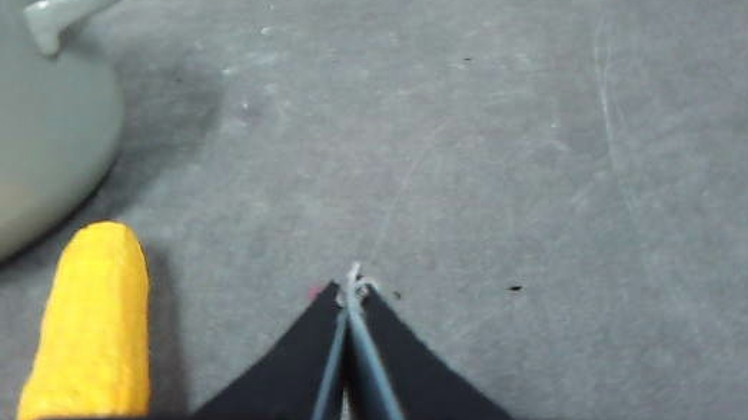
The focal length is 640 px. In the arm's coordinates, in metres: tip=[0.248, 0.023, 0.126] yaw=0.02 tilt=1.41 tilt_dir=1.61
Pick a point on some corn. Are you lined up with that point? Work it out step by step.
Corn: at (96, 323)
Where the gripper would land if it went straight down: below the image
Offset right in the image ≈ -0.104 m
Offset up in the image ≈ 0.080 m
Image right, in the arm's axes = (cos(yaw), sin(yaw)) = (cos(0.02), sin(0.02)) = (1.000, 0.020)
Image up, in the arm's axes = (-sin(yaw), cos(yaw)) = (-0.020, 1.000)
Move = offset right × image right + offset up × image up = -0.104 × (1.000, 0.020) + 0.080 × (-0.020, 1.000) = (-0.106, 0.078) m
New position = tip + move = (0.248, 0.023) + (-0.106, 0.078) = (0.142, 0.101) m
Length of the move = √((-0.106)² + 0.078²) = 0.132 m
Lined up (within 0.02 m)? 0.132 ≥ 0.02, so no
